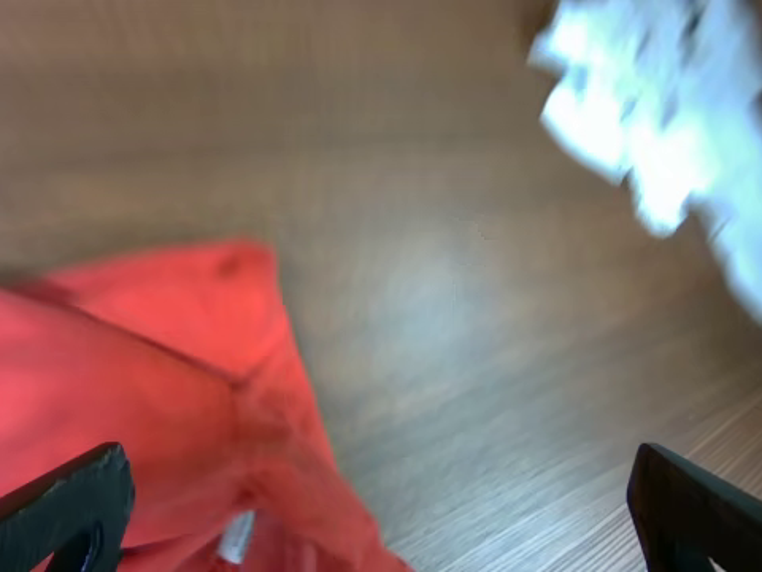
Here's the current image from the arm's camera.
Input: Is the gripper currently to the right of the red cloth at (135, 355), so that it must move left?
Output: yes
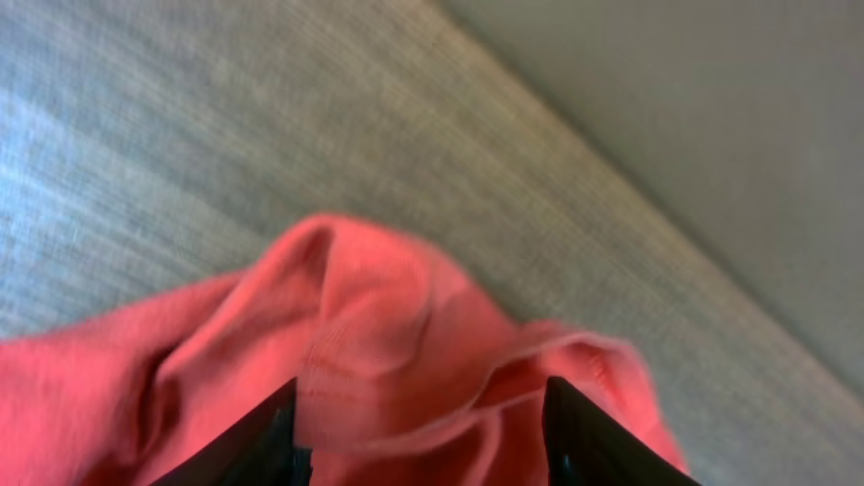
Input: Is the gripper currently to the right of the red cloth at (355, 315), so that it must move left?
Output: yes
